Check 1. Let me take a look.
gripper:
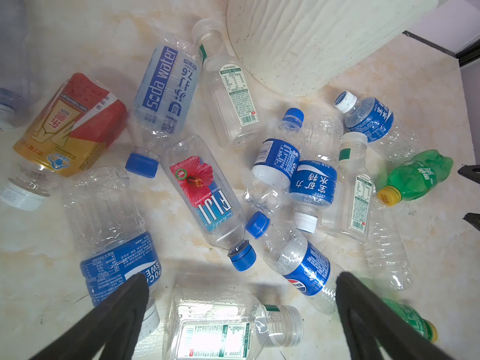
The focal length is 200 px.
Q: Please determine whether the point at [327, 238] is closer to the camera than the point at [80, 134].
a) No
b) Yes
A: a)
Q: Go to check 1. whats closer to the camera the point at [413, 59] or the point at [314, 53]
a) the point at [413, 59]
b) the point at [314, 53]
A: b)
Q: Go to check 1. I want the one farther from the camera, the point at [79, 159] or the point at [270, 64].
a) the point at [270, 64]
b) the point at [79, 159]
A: a)
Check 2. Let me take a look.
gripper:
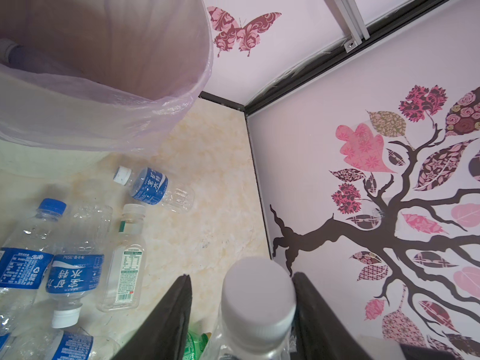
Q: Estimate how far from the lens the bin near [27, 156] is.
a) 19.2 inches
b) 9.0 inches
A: b)
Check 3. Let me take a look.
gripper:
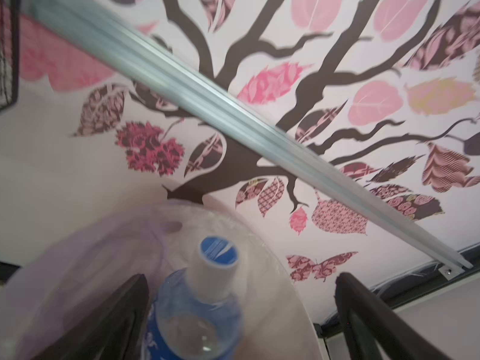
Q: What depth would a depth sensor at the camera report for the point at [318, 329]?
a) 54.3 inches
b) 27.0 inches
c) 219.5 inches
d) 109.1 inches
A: b)
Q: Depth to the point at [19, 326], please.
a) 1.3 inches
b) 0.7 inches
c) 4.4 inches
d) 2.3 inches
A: c)
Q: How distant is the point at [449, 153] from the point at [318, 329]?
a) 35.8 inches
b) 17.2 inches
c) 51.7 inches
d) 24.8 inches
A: d)
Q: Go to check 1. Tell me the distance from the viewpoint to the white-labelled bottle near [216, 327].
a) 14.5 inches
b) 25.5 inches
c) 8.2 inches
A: c)
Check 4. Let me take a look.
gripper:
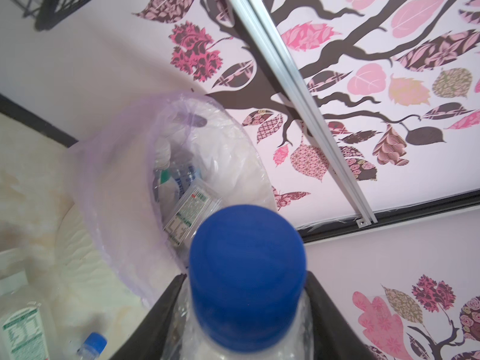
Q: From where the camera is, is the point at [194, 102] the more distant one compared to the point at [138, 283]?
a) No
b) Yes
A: b)
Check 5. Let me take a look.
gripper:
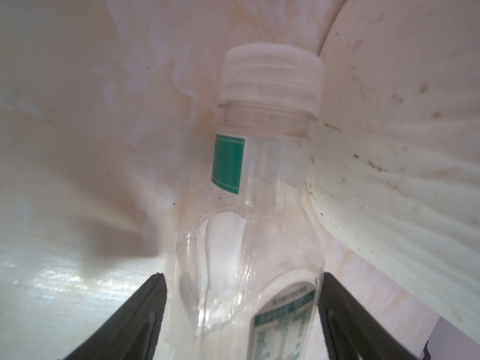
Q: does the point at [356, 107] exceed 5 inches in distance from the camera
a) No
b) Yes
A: a)
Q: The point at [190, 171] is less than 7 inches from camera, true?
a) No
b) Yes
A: b)
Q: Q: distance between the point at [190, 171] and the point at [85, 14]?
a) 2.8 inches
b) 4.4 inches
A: a)
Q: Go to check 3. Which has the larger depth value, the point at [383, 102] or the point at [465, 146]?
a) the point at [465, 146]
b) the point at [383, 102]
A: a)
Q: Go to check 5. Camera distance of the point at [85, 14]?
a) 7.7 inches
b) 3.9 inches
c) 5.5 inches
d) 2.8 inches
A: d)
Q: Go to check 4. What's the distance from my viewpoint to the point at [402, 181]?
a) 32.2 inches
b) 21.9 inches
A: b)
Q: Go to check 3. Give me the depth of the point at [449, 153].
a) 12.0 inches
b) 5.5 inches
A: a)
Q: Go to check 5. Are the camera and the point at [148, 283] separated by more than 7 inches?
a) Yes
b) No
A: b)
